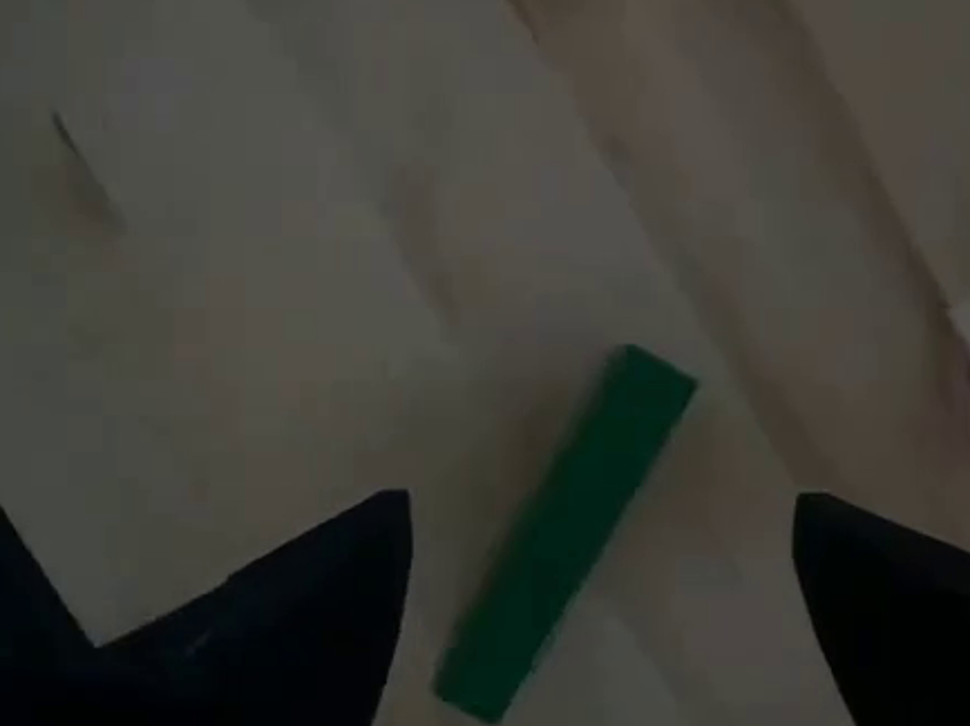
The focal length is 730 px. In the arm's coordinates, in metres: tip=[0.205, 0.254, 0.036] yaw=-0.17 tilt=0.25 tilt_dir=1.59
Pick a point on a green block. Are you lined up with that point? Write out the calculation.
Green block: at (609, 454)
Going straight down, the gripper lands at: (601, 472)
Gap right in the image ≈ 0.001 m
Gap up in the image ≈ 0.003 m
Image right, in the arm's axes = (cos(yaw), sin(yaw)) = (cos(-0.17), sin(-0.17)) = (0.986, -0.169)
Image up, in the arm's axes = (-sin(yaw), cos(yaw)) = (0.169, 0.986)
Move = gap right * image right + gap up * image up = 0.001 * (0.986, -0.169) + 0.003 * (0.169, 0.986) = (0.001, 0.003) m
New position = tip + move = (0.205, 0.254) + (0.001, 0.003) = (0.206, 0.257) m
Distance to move = sqrt(0.001^2 + 0.003^2) = 0.003 m
Lined up (within 0.02 m)? 0.003 < 0.02, so yes
